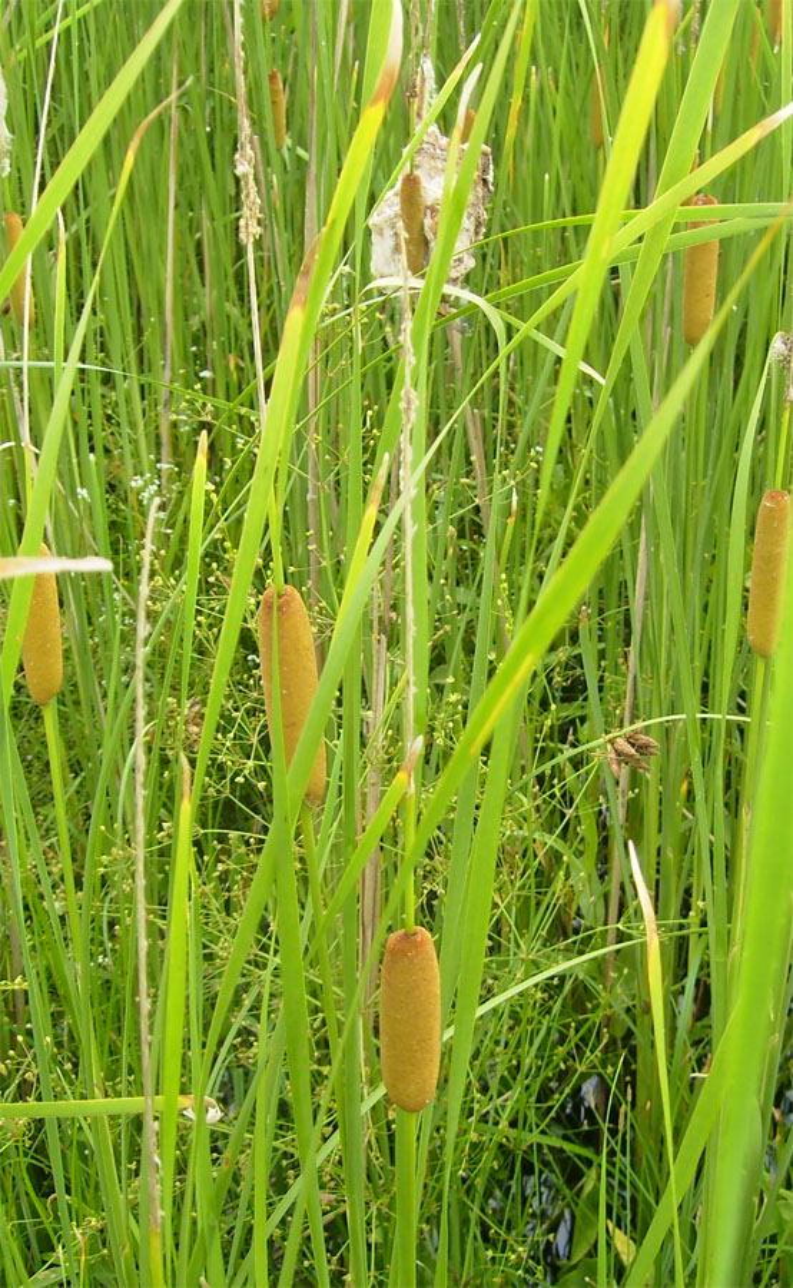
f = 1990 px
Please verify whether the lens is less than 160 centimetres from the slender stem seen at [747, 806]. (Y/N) Y
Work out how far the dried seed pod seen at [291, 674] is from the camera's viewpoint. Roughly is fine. 89 centimetres
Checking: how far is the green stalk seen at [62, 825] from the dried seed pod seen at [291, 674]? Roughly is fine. 28 centimetres
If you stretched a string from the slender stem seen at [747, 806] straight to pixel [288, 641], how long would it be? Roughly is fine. 38 centimetres
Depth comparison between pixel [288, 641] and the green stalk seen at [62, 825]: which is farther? the green stalk seen at [62, 825]
